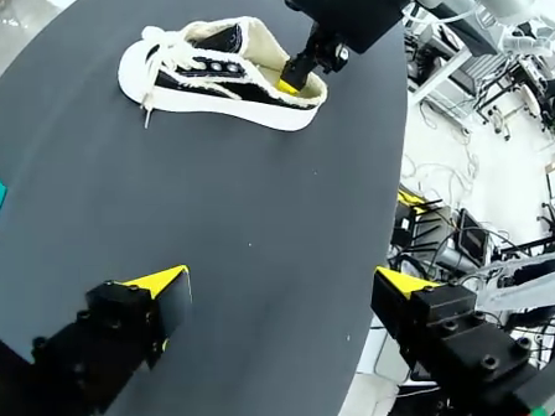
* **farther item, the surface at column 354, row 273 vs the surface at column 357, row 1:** surface at column 354, row 273
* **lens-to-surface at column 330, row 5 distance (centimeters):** 16.9
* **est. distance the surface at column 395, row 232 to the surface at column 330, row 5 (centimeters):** 108.8
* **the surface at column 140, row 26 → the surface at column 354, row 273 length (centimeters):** 47.8
